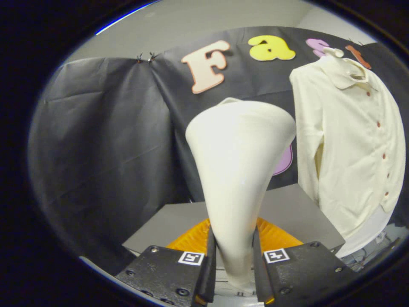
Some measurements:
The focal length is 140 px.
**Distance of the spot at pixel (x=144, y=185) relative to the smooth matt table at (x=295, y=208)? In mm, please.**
Approx. 521 millimetres.

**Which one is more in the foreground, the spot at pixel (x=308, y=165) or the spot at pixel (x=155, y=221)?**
The spot at pixel (x=308, y=165).

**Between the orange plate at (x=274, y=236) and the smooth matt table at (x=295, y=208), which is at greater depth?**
The smooth matt table.

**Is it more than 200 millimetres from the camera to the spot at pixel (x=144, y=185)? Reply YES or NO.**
YES.

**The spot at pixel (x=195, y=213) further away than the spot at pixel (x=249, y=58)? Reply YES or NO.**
NO.

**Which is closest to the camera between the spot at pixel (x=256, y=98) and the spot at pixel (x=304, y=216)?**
The spot at pixel (x=304, y=216).

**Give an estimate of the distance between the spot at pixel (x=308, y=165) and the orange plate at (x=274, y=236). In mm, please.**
Approx. 260 millimetres.

